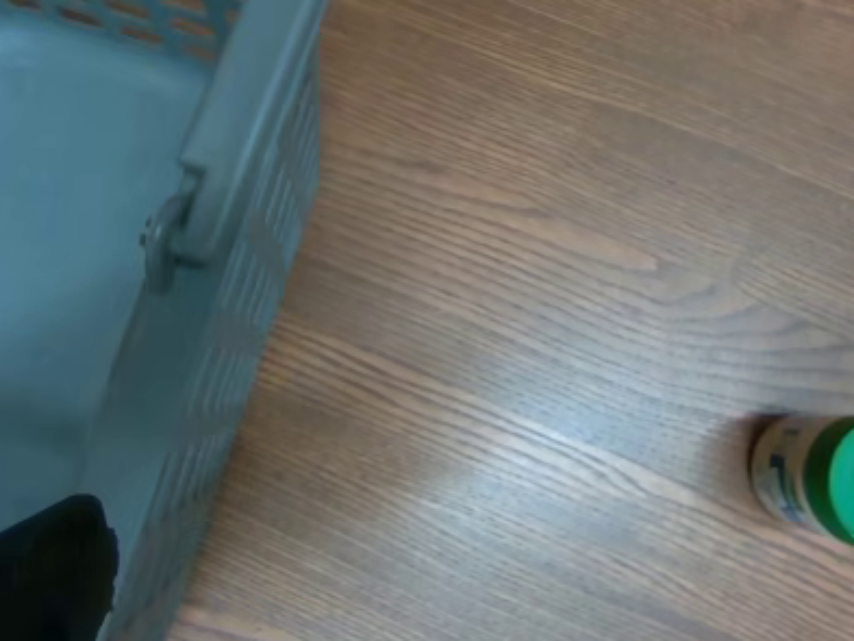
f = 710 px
Does a leftward nudge carry the basket near (40, 90) toward the centre or away from the centre of the image? Format: JSON
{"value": "away from the centre"}

Dragging the green-lidded jar near (837, 468) to the left in the image: away from the centre or toward the centre? Format: JSON
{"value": "toward the centre"}

